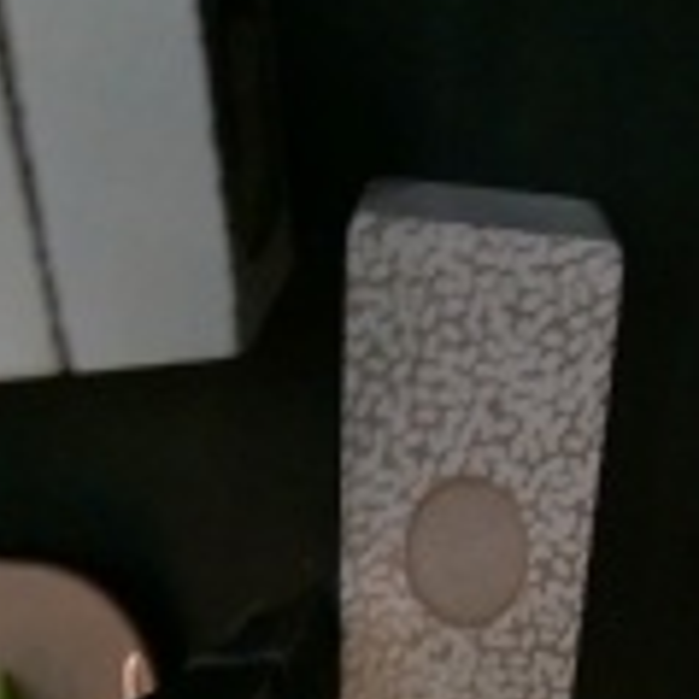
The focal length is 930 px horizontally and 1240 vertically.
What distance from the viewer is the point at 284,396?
0.159 metres

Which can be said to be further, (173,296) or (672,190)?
(672,190)

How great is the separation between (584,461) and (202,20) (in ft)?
0.213

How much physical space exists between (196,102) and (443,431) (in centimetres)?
4.6

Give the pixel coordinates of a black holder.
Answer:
(255, 108)

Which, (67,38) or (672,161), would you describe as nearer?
(67,38)

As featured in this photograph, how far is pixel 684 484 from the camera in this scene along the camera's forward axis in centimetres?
15.1

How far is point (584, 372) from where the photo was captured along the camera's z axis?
0.125m

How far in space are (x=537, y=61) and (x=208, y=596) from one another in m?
0.090

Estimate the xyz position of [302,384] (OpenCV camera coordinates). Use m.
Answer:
(-0.008, 0.005, 0.158)

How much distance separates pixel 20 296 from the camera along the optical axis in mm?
121

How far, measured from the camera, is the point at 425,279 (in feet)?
0.412

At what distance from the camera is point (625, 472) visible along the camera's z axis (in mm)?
152

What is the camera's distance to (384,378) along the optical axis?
5.10 inches

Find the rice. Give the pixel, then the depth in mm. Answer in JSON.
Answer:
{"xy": [478, 578], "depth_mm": 133}

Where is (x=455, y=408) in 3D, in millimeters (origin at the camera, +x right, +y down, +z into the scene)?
(15, 6, 129)

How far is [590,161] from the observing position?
5.61 inches

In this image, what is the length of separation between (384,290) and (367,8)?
0.118 ft

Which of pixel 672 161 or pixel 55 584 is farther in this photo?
pixel 55 584
